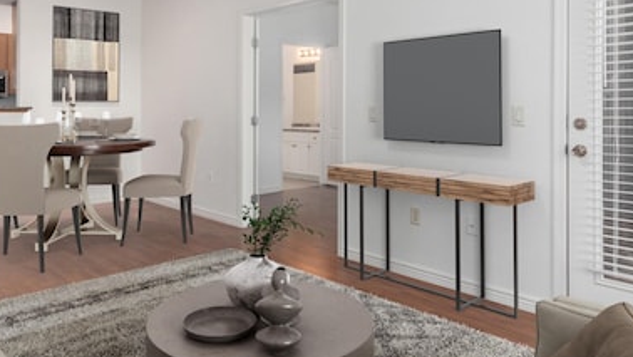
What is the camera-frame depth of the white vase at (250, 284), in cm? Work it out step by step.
Edges: (249, 254), (248, 308)
Real size across the view ≈ 21.4 cm
Apparent size = √((249 - 248)² + (308 - 254)²) = 54 px
Focal length ≈ 560 px
Distance from the camera = focal length × real size / apparent size = 560 × 21.4 / 54 = 221.9 cm
